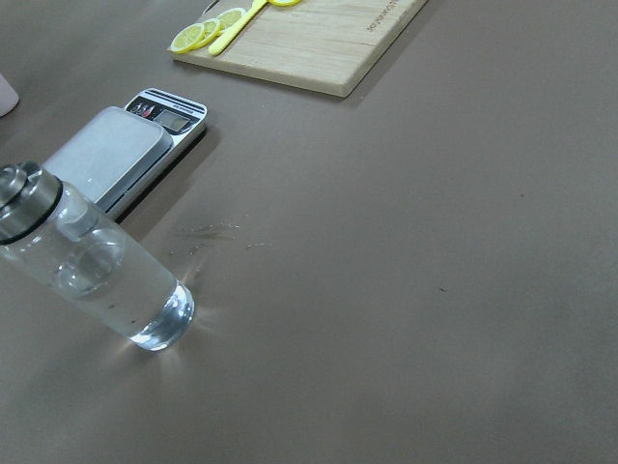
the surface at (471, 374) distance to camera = 27 centimeters.
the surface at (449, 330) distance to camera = 29 centimeters.
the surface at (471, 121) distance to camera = 39 centimeters.
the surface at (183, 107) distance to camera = 52 centimeters.
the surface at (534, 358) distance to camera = 26 centimeters.
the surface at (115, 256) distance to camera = 30 centimeters.
